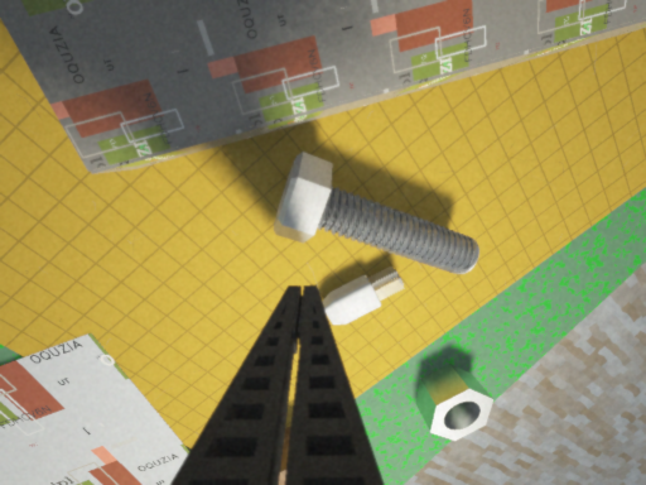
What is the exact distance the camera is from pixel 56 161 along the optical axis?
0.344 ft

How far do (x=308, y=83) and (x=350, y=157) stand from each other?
4.2 centimetres

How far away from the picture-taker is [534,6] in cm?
8.6

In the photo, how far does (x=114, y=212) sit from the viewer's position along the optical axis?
0.11m

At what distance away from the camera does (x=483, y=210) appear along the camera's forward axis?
0.14 m

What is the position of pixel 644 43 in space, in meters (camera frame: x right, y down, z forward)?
(0.152, -0.094, 0.123)

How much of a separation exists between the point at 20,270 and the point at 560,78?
264mm

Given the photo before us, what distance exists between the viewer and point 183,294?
0.13 metres

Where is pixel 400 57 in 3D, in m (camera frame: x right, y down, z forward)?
(0.026, -0.061, 0.086)

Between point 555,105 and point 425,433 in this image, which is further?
point 425,433

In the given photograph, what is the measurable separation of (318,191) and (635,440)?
2850mm

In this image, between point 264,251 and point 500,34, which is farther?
point 264,251

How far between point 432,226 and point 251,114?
0.09 m

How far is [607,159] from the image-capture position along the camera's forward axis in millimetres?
140

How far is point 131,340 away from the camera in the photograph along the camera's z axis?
13.5 cm

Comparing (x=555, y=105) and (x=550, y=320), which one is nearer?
(x=555, y=105)

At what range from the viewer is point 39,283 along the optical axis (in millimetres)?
120

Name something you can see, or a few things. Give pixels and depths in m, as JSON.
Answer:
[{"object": "nut", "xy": [448, 393], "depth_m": 0.159}, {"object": "bolt", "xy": [365, 220], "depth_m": 0.106}, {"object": "plug", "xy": [361, 296], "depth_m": 0.132}]
